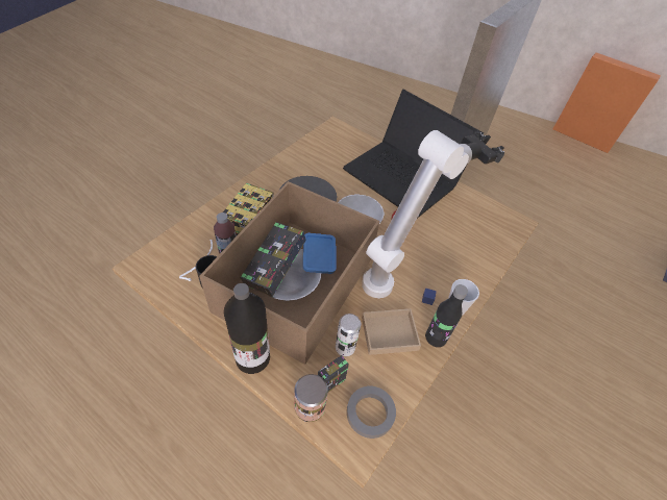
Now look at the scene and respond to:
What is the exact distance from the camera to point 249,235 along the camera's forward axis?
1189 millimetres

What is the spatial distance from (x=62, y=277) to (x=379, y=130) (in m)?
1.98

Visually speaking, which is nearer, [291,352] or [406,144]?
[291,352]

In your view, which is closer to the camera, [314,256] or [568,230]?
[314,256]

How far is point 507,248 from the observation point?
1.40 m

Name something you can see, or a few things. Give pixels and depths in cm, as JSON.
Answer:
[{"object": "tray", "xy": [319, 253], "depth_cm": 127.4}, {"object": "can", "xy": [347, 334], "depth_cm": 103.5}, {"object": "box", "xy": [273, 258], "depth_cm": 118.3}, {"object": "laptop", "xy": [401, 148], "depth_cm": 164.8}]

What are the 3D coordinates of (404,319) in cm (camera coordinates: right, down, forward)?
(19.8, 19.2, 120.8)

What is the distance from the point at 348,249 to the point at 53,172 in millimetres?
1949

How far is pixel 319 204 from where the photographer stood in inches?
50.18

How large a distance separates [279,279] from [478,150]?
62.0cm

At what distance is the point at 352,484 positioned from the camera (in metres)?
1.53

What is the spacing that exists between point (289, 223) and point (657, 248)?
2.11 meters

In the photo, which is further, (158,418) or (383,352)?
(158,418)

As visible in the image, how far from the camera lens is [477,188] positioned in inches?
100.75

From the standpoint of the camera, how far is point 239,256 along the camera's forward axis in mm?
1185

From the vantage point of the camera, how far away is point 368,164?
1.60 metres

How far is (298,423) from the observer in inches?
39.97

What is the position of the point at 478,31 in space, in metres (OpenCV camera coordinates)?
(0.638, -0.959, 1.913)
